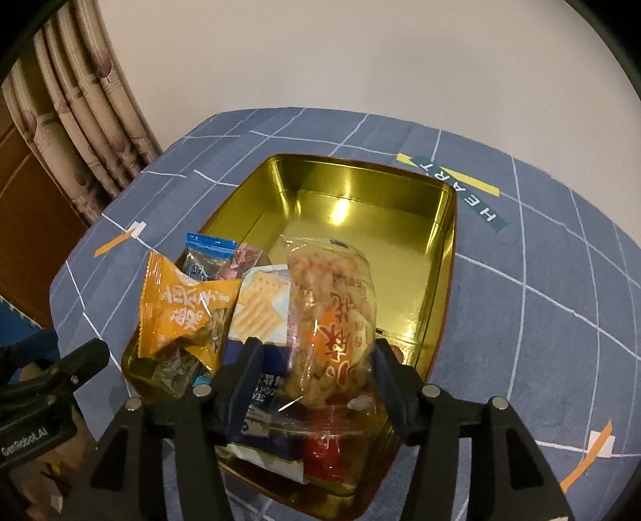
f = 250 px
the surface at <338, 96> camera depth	344 millimeters
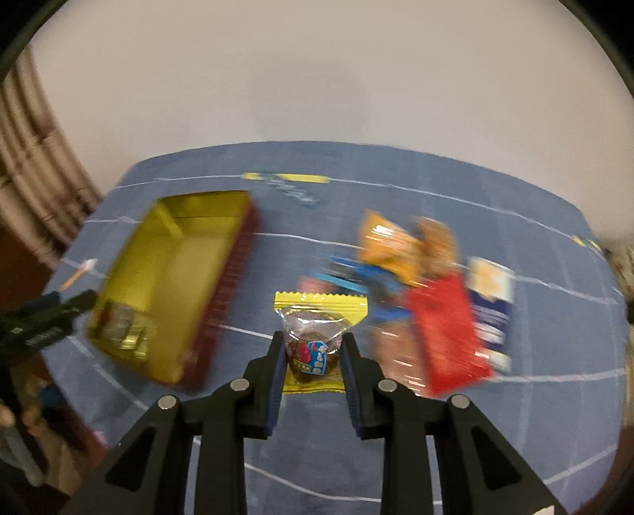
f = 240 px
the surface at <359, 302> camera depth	116 millimeters
